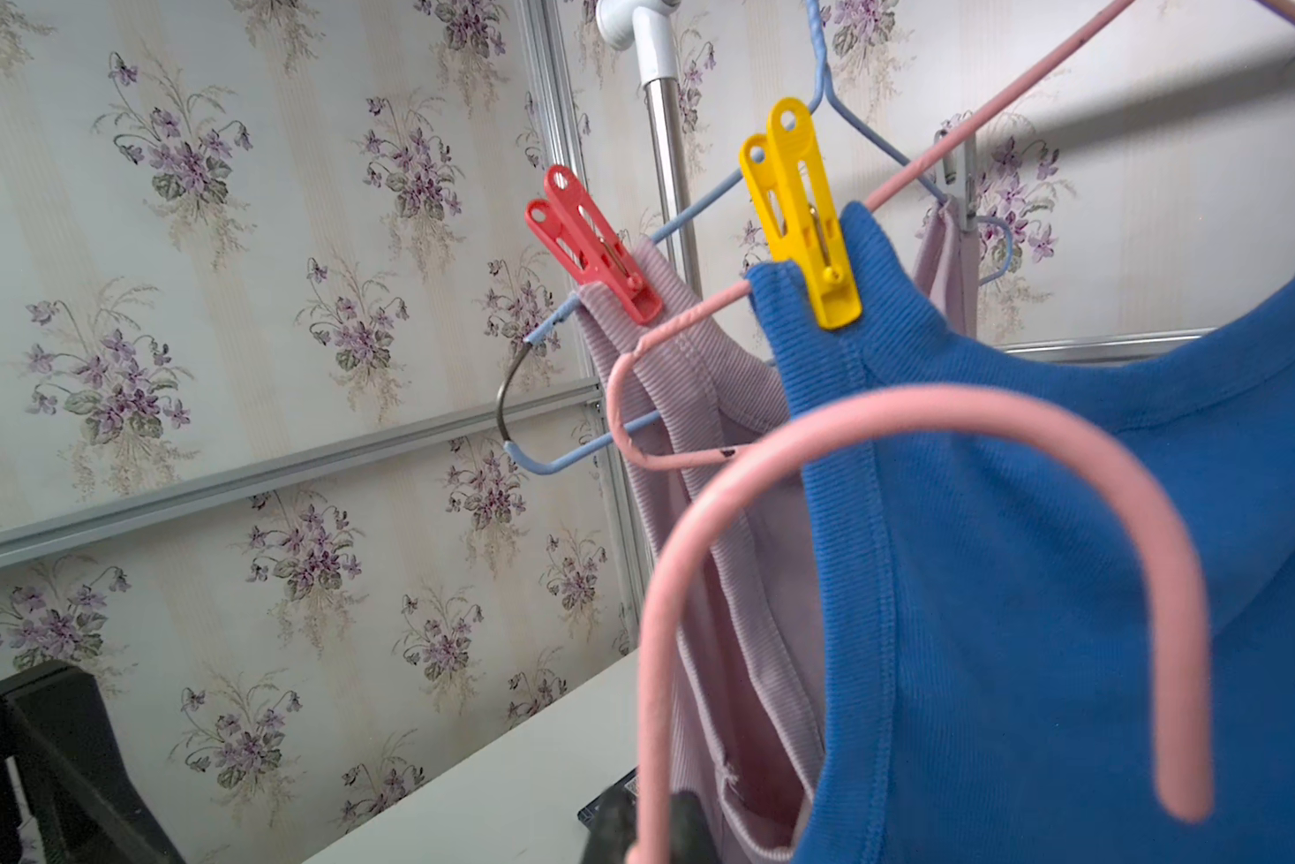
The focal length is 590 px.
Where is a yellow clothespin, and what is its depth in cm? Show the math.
Position in the image: (780, 152)
Edge pixels: (762, 226), (835, 206)
Span in pixels = sqrt((835 - 762)**2 + (226 - 206)**2) = 76 px
True span ~ 2.1 cm
Depth = focal length * true span / span in pixels = 590 * 2.1 / 76 = 16.3 cm
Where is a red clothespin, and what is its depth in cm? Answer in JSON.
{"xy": [563, 218], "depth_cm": 20.4}
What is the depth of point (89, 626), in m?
0.574
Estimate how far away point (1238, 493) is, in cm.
21.2
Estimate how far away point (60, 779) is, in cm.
18.9
